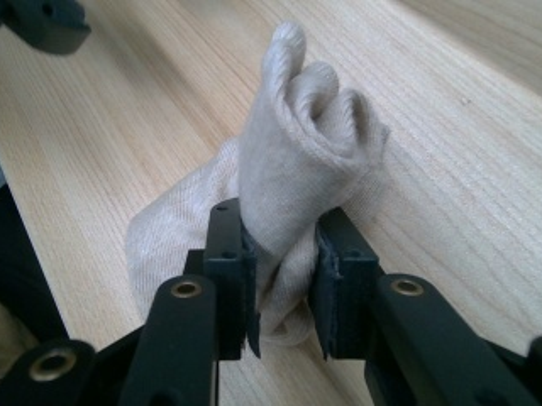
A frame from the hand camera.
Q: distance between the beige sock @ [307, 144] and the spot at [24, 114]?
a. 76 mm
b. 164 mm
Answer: b.
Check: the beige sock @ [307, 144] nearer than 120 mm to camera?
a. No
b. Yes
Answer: b.
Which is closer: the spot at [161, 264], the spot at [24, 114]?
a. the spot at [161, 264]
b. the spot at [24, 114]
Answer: a.
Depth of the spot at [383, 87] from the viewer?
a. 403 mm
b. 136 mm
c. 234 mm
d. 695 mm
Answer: b.
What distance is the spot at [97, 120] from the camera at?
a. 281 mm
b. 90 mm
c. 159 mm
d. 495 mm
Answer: c.
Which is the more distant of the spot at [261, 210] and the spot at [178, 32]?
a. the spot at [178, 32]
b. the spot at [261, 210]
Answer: a.
